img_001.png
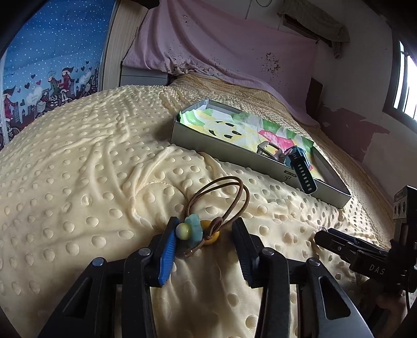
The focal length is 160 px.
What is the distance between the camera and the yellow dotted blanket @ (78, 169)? 5.1 in.
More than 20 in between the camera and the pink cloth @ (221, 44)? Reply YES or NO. YES.
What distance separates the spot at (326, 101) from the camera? 46.7 in.
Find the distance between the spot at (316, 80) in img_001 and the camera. 44.9 in.
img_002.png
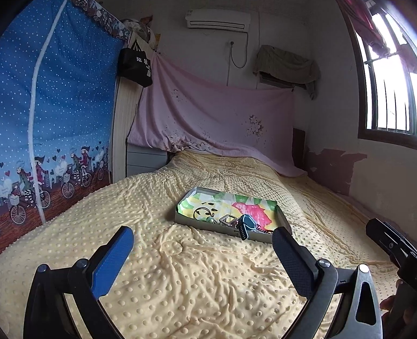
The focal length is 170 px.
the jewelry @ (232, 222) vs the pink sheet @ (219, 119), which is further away The pink sheet.
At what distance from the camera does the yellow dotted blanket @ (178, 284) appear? 9.0 in.
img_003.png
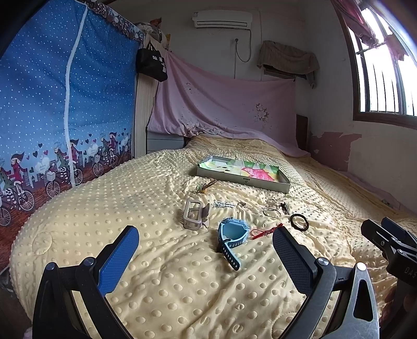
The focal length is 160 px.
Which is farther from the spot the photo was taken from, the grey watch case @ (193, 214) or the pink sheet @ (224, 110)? The pink sheet.
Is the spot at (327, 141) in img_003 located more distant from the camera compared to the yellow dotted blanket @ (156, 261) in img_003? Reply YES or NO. YES.
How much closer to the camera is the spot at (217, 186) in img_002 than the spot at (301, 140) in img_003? 35.9 in.
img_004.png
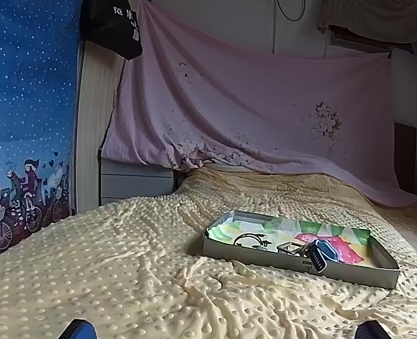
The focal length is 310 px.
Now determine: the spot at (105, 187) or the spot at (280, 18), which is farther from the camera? The spot at (280, 18).
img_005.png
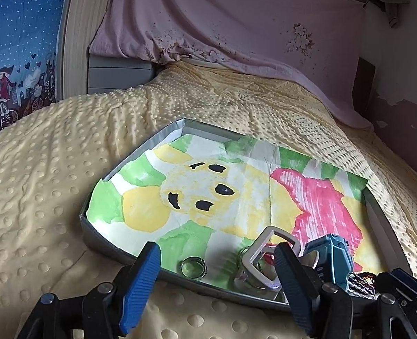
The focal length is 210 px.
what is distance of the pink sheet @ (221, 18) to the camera 43.6 in.
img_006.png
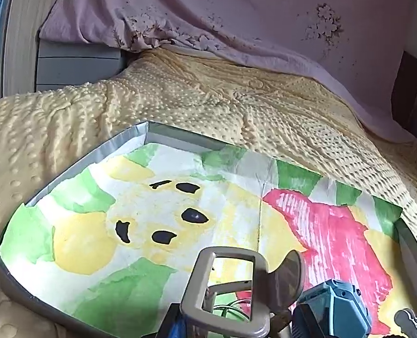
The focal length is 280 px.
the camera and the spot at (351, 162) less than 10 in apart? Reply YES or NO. NO.
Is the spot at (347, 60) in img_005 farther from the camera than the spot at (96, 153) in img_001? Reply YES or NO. YES.
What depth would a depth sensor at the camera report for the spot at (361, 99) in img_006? 51.6 in.
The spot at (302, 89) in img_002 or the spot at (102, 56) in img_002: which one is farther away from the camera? The spot at (302, 89) in img_002.
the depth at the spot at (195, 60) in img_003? 65.5 in.
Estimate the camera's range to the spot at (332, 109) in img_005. 40.4 in.
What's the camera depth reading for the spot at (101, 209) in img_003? 10.9 in.
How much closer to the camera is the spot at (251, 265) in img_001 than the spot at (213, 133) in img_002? 61.9 in.
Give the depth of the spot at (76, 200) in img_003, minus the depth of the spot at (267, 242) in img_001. 6.2 in.
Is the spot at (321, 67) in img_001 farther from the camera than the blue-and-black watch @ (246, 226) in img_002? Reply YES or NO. YES.
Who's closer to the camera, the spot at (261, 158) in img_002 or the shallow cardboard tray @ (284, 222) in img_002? The shallow cardboard tray @ (284, 222) in img_002.
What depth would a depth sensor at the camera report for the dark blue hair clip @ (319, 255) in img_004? 17.0 in.
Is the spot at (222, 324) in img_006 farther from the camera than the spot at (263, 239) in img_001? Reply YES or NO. NO.
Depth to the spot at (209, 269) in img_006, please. 5.2 in.
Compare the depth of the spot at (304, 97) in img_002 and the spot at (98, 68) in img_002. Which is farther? The spot at (304, 97) in img_002.
